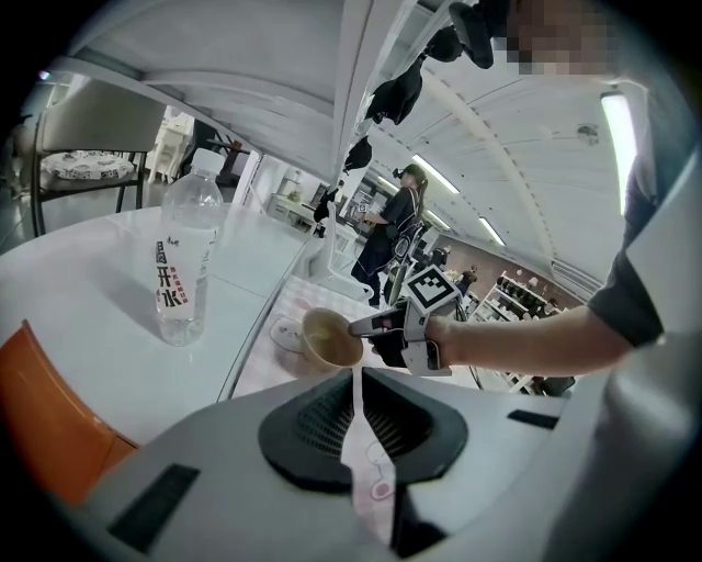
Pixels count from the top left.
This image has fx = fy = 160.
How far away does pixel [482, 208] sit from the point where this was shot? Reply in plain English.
Maybe 3.27 m.
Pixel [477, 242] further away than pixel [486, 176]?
yes
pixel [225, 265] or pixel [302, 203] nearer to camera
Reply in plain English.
Looks like pixel [225, 265].
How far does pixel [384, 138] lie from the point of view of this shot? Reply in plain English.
Roughly 3.06 m.
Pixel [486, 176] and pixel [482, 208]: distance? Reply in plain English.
They're about 1.31 m apart.
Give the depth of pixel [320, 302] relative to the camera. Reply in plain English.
That's 0.42 m.
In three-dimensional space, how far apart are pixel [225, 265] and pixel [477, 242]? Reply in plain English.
Around 5.96 m, point to point.
